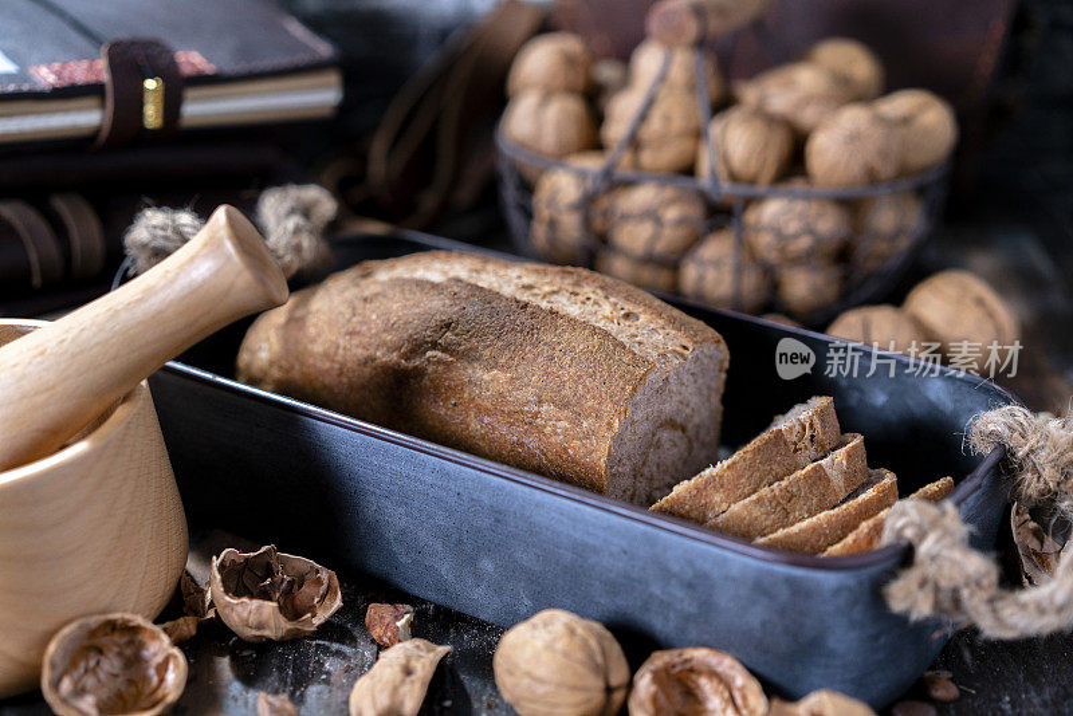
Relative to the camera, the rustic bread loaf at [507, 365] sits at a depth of 45 cm.
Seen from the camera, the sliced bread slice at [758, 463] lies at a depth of 42 cm.
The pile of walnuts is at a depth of 56 cm.
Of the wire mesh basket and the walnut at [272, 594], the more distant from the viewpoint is the wire mesh basket.
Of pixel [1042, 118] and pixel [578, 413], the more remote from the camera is pixel [1042, 118].
